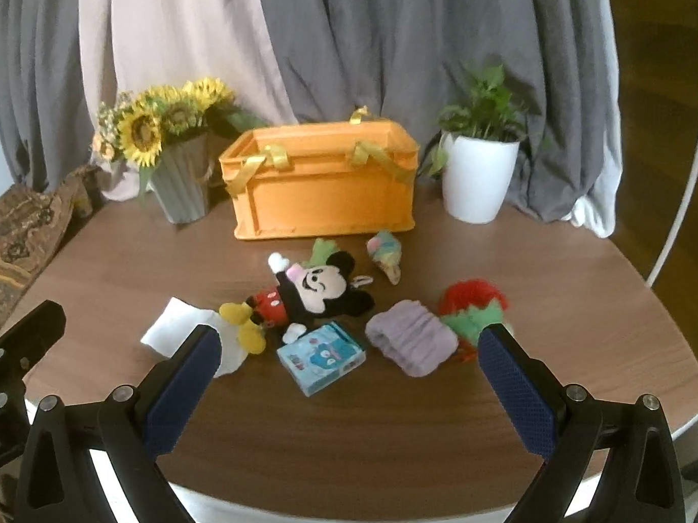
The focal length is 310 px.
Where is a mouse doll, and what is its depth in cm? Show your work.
Pixel: (322, 291)
Endpoints: (225, 320), (353, 270)
Apparent span = √((353 - 225)² + (320 - 270)²) = 137 px
Physical span ≈ 15.6 cm
Depth = focal length · physical span / apparent span = 310 · 15.6 / 137 = 35.3 cm
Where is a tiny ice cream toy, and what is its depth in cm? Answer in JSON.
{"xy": [384, 250], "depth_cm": 40.5}
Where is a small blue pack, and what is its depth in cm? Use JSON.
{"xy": [325, 353], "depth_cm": 27.8}
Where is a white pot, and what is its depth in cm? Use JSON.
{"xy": [477, 175], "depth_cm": 46.8}
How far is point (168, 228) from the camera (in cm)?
53.5
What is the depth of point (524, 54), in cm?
42.5
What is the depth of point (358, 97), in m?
0.586
